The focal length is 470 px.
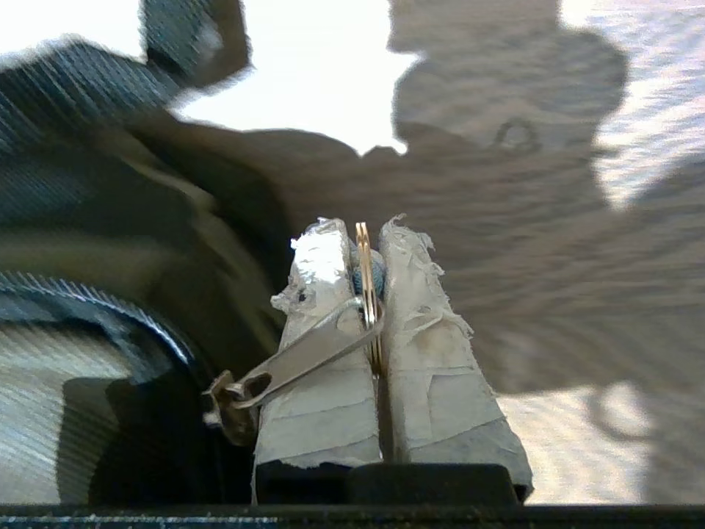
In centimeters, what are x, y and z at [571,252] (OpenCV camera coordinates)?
(10.8, -0.6, 24.0)

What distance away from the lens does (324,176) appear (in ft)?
0.735

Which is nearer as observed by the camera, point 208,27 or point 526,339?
point 208,27

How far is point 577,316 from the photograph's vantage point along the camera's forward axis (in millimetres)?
252

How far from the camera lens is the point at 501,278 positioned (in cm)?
24.5

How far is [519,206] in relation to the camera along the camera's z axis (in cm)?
23.2

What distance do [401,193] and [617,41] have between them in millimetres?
106

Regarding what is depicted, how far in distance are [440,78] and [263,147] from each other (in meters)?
0.086

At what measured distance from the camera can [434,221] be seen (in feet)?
0.753

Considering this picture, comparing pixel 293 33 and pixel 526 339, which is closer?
pixel 293 33

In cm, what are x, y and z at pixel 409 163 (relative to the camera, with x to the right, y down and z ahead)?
(2.6, -4.7, 22.2)

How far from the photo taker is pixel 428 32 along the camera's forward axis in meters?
0.204

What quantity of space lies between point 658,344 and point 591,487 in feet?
0.341

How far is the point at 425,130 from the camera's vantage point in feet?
0.715

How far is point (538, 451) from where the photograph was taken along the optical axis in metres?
0.283

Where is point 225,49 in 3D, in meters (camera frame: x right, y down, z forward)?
(-0.056, -0.094, 0.203)

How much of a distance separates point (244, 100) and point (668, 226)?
208 mm

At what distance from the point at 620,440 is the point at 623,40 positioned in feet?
0.703

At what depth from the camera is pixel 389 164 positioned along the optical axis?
22.2 cm

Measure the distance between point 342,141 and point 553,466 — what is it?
0.749 ft
